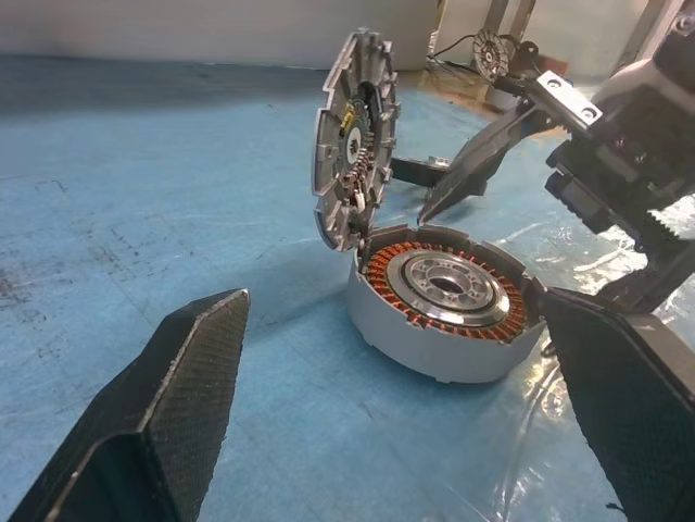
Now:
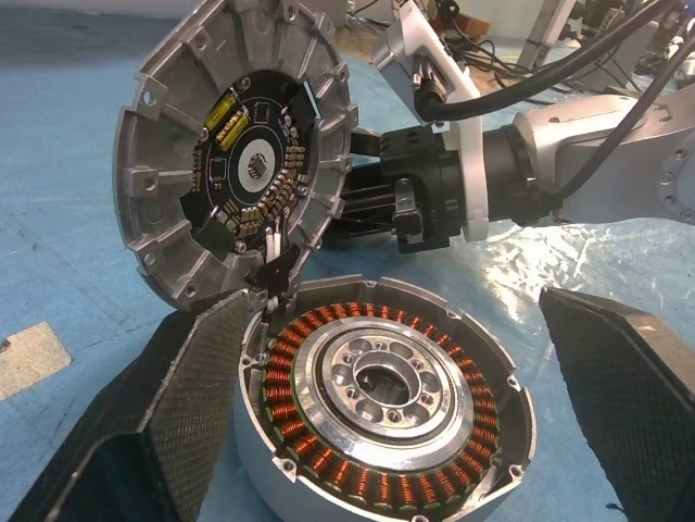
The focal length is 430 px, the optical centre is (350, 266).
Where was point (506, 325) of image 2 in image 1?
hidden
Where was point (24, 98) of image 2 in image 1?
[169, 135]
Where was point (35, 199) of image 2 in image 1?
[187, 216]
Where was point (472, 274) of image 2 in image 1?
hidden
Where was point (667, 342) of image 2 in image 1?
on the gripper
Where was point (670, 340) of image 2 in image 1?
on the gripper
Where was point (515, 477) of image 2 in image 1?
hidden
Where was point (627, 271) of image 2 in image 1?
out of view
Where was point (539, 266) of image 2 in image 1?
hidden
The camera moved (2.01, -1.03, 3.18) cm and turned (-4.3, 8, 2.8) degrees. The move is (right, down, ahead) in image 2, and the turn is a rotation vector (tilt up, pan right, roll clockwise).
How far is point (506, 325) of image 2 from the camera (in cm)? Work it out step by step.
Match in image 1: hidden, so can't triangulate
Depth by eye ≈ 22.2 cm
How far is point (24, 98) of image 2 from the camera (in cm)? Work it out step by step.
Match in image 1: (169, 135)
Lens distortion: too large to triangulate
Depth by eye ≈ 28.9 cm
